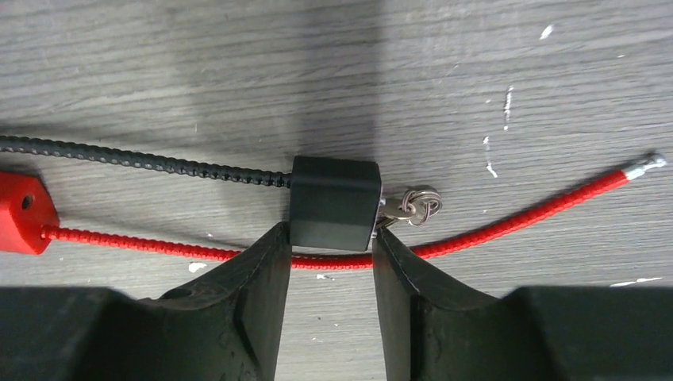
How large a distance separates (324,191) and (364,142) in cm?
2.3

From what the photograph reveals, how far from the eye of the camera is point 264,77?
0.348ft

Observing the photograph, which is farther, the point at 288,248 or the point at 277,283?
the point at 288,248

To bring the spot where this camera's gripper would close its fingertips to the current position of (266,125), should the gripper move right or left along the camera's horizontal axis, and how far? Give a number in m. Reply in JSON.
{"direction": "left", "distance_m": 0.022}

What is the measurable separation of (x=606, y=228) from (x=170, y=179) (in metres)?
0.192

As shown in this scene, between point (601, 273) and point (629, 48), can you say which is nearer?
point (629, 48)

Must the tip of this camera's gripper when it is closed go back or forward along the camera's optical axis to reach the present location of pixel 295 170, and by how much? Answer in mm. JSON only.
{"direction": "back", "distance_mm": 29}

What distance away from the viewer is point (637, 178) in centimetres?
13.7

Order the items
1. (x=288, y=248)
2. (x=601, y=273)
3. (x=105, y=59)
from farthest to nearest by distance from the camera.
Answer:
(x=601, y=273) → (x=288, y=248) → (x=105, y=59)

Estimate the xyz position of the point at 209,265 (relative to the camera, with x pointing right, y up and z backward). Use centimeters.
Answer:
(-6.4, -3.7, -17.0)

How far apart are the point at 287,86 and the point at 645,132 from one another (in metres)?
0.128

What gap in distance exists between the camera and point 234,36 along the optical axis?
98mm

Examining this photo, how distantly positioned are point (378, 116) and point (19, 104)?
11.8 centimetres

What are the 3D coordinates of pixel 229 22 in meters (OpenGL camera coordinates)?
(-0.030, 0.047, -0.096)

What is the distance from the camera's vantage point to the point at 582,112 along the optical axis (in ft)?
0.381

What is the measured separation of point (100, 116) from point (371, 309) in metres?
0.163

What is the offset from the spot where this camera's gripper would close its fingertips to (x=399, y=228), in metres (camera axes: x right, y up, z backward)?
(0.031, 0.000, -0.005)

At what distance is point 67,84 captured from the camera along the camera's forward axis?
0.107 metres

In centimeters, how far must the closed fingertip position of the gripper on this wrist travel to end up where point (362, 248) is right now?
1.9

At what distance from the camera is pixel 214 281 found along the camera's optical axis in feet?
0.277

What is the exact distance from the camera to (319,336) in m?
0.223

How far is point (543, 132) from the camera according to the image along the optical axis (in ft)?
0.398

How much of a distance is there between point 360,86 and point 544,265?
0.454 feet

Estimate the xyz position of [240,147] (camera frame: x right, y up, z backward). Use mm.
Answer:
(-35, 16, -123)

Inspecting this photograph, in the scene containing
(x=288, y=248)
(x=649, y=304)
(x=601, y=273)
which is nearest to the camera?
(x=649, y=304)

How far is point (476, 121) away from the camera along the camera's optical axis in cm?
11.8

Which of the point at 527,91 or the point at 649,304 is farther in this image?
the point at 527,91
